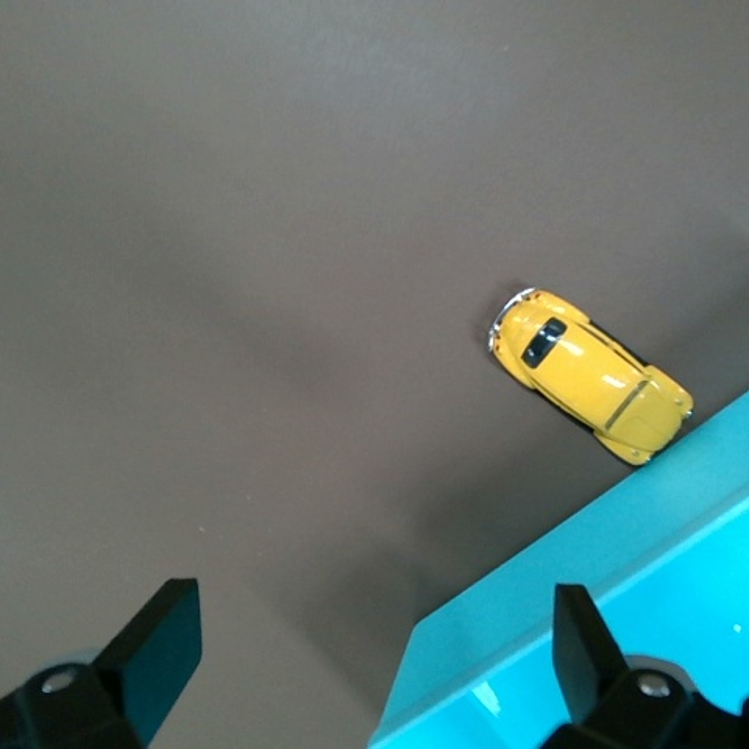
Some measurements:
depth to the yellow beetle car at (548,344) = 294 mm
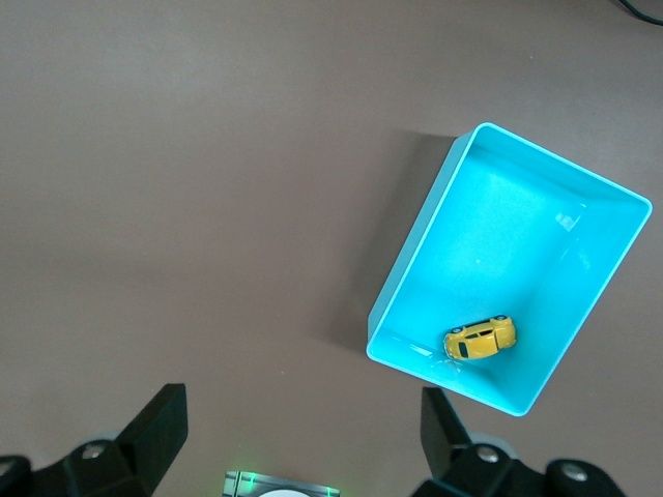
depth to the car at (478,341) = 591 mm
